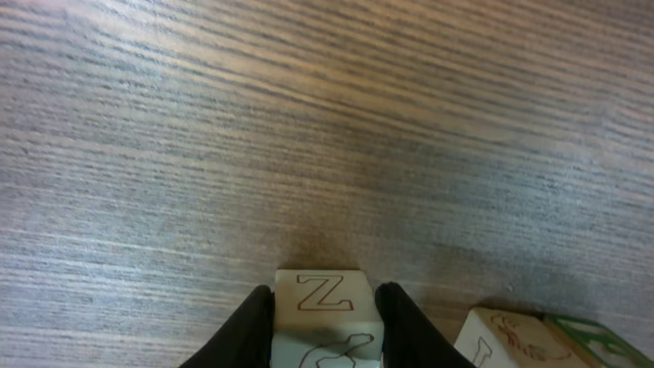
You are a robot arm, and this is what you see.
Input: fingers to the cube at (x=328, y=325) how far
Use cm.
Output: 1.1
